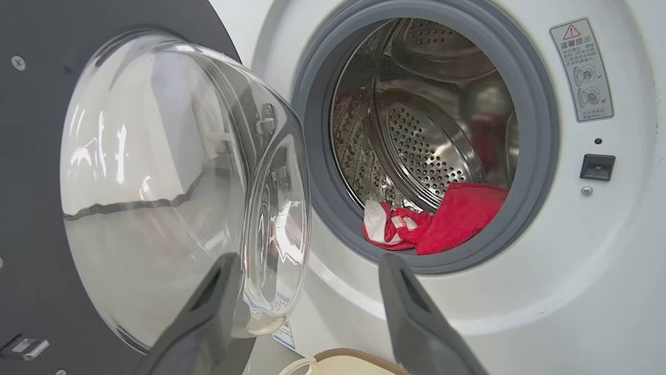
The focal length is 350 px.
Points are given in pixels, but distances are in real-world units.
Can you measure the spot at (338, 82) to the spot at (503, 123)? -> Just about 34.2 cm.
Check the photo: how much farther is the spot at (311, 138) than the spot at (221, 184)? -> 24.5 cm.
How far away from the viewer does the spot at (272, 285) sit? -> 32.1 cm, roughly.
Estimate how far from the lens the spot at (49, 49) is. -> Close to 19.5 cm.
Tell me the distance from the viewpoint to the spot at (503, 123). -> Roughly 69.7 cm.
Report the depth value at the spot at (537, 321). -> The depth is 37.1 cm.
How far from the camera would you say the spot at (338, 82) is? -> It's 55.1 cm away.
how far between the spot at (311, 138) and the spot at (272, 285) -> My estimate is 27.2 cm.
